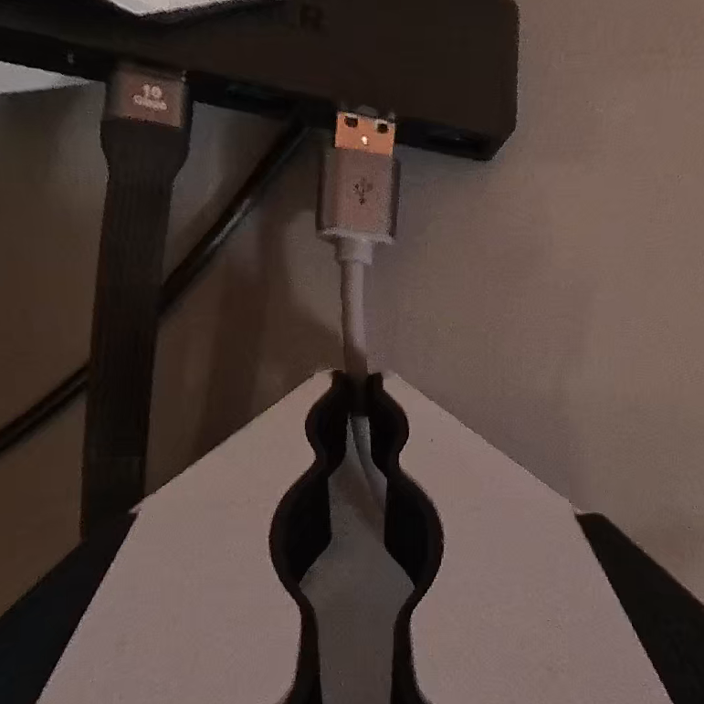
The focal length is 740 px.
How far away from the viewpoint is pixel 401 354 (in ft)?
0.535

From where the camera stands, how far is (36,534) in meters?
0.166

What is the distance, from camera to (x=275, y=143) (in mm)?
170

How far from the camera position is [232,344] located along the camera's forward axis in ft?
0.549

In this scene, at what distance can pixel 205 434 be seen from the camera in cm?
16.5

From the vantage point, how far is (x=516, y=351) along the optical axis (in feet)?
0.526

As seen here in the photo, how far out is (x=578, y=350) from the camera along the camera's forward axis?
0.521ft

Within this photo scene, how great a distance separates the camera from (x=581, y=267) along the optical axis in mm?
161
